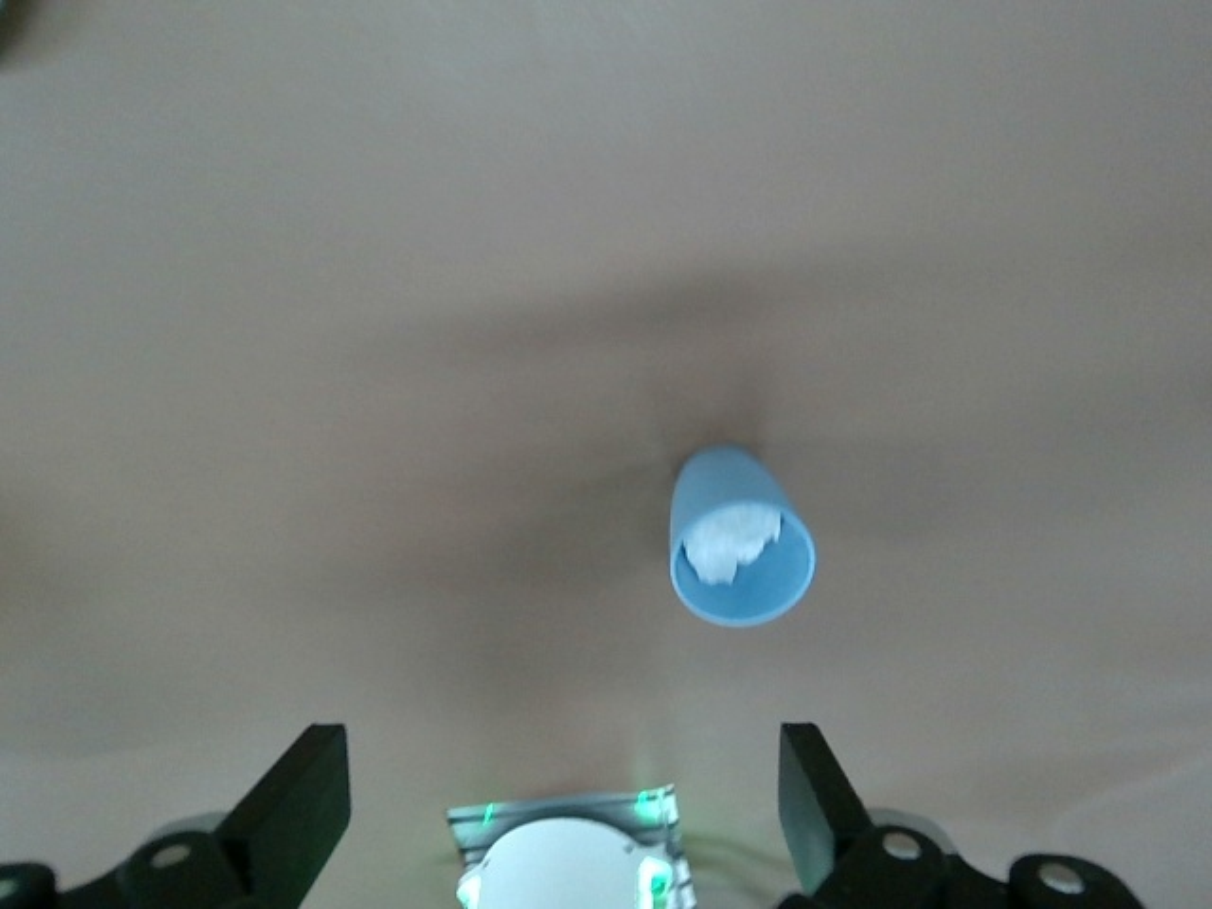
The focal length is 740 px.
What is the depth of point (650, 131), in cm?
39.9
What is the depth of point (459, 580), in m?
0.526
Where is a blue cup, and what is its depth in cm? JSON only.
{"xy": [722, 478], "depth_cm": 43.2}
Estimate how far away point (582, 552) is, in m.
0.517
